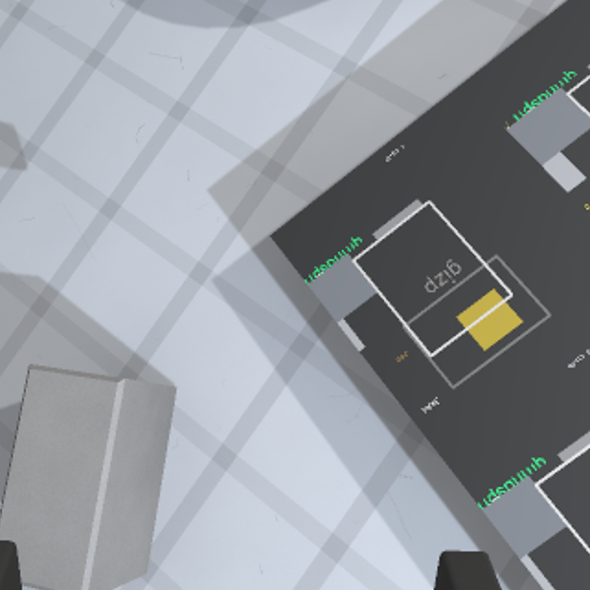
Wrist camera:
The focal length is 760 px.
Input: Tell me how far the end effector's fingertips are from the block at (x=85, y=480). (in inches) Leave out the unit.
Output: 4.5
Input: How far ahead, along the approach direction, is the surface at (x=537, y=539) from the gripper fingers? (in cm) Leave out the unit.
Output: 7.0
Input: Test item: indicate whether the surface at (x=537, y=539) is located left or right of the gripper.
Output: right
